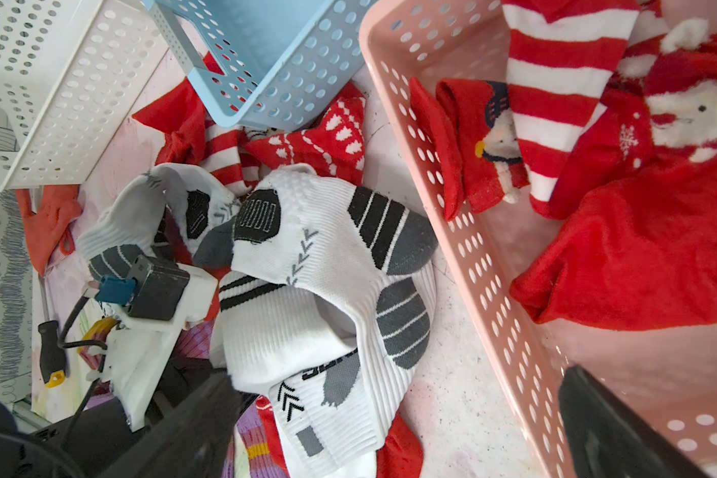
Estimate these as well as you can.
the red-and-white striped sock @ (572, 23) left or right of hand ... Right
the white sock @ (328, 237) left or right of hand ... Left
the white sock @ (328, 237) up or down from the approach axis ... Down
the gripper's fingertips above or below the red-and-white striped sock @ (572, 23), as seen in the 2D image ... Below
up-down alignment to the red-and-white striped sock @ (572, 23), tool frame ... Up 3 in
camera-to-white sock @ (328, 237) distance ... 10 in
